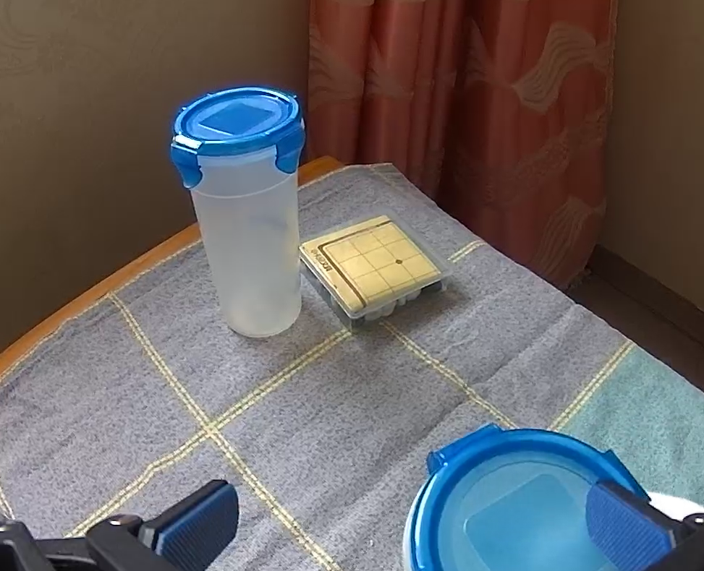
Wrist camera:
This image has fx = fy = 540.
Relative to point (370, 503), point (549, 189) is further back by 24 inches.
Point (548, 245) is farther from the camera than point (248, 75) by 12 inches.
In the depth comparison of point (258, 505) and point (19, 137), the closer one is point (258, 505).
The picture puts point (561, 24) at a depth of 30 inches.
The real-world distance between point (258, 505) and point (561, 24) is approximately 33 inches.
